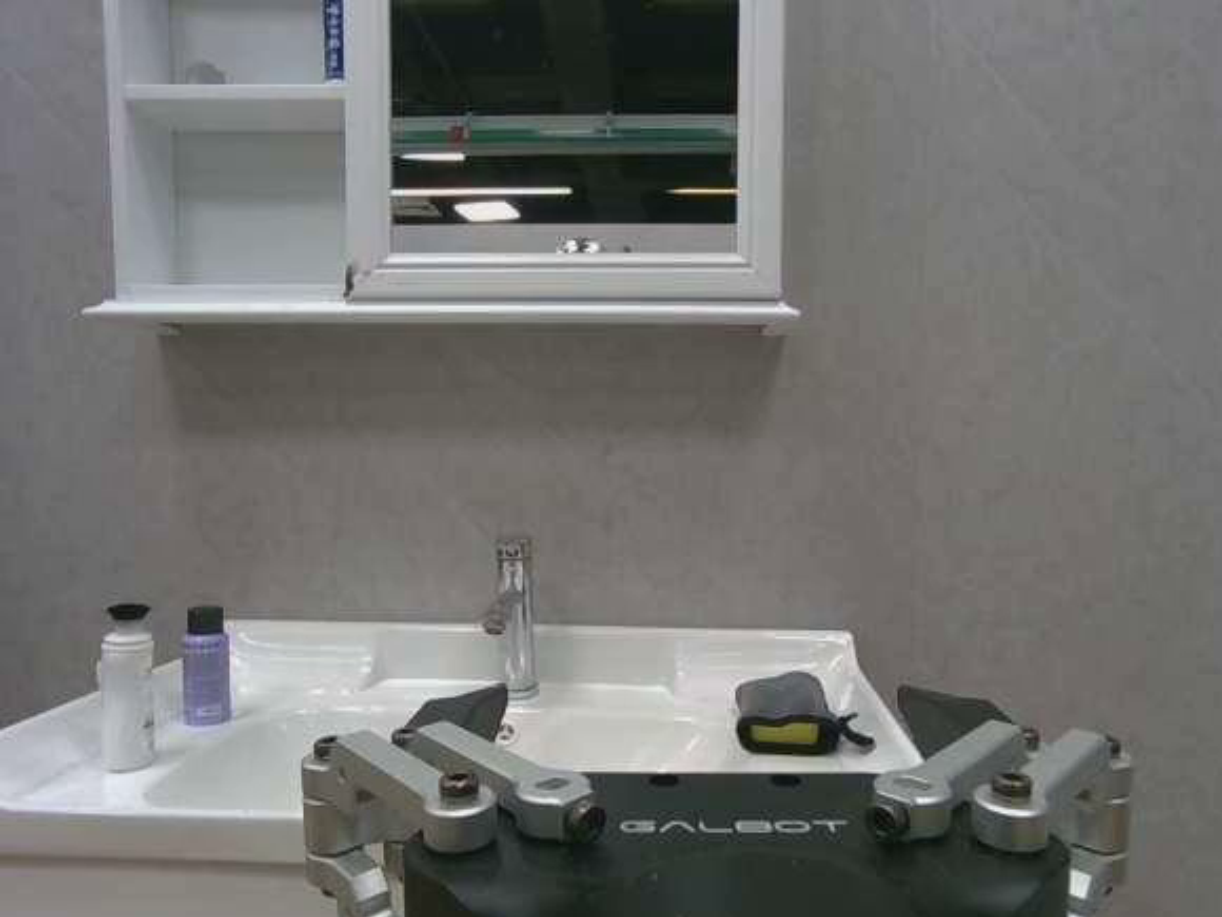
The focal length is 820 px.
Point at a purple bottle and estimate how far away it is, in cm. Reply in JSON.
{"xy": [203, 644], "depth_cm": 83.4}
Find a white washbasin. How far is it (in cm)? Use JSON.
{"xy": [639, 700], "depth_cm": 95.6}
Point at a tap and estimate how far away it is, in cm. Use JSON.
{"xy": [508, 620], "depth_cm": 85.7}
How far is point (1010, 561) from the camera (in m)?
1.003
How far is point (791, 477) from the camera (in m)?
1.005
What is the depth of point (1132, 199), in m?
0.967
